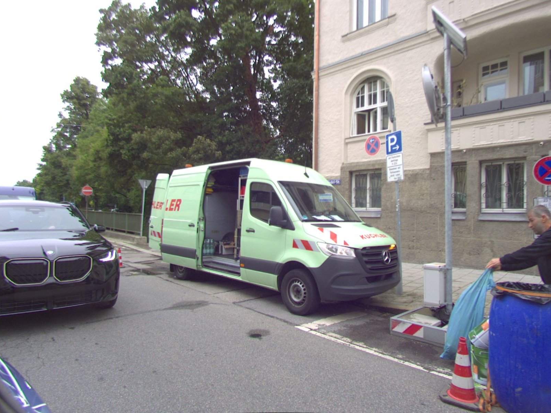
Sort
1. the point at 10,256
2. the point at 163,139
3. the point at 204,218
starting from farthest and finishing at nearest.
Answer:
the point at 163,139
the point at 204,218
the point at 10,256

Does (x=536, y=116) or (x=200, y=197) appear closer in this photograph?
(x=200, y=197)

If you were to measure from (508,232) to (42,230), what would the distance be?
32.9ft

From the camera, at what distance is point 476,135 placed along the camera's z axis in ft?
28.5

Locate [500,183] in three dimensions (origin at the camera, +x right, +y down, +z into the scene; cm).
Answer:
(567, -56, 851)

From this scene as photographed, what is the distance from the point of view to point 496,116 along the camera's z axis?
27.3ft

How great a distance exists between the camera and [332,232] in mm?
5046

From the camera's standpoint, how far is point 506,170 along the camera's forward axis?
334 inches

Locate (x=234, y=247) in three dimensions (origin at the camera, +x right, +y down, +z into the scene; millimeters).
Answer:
(-937, 918, 7821)

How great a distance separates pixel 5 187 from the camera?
1627 centimetres

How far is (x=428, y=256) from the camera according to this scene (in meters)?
9.57

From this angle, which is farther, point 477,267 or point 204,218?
point 477,267

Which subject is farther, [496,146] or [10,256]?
[496,146]

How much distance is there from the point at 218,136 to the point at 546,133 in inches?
686

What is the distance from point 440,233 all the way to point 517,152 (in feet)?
8.74

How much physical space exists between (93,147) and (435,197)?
29024 mm

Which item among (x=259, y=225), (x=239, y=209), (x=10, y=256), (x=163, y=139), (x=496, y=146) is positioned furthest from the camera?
(x=163, y=139)

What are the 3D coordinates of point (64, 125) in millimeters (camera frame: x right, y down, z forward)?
(-31239, -11731, 51722)

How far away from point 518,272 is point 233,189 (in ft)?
23.1

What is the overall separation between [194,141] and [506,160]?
19512 mm

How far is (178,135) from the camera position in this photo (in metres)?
19.8

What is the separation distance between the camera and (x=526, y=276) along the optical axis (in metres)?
7.72

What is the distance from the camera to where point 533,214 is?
7850 mm
